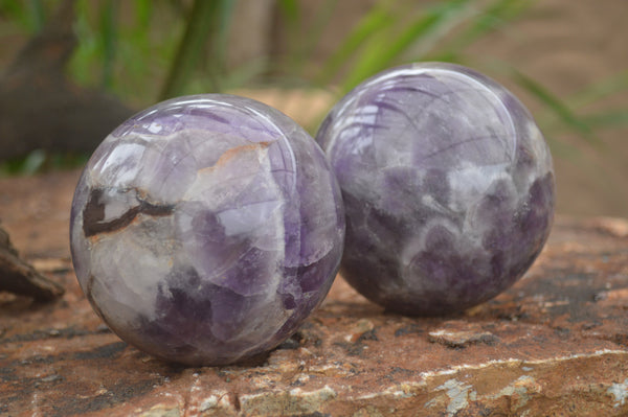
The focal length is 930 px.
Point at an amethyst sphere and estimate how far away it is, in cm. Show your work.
Pixel: (206, 228)
Opposite edges: (89, 299), (323, 159)
Apparent size = sqrt((323 - 89)**2 + (299 - 159)**2) = 273 px
Actual size ~ 6.5 cm
Depth = focal length * actual size / apparent size = 930 * 6.5 / 273 = 22.1 cm
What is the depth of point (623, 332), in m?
0.25
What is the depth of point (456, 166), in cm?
24.5
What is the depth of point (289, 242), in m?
0.22
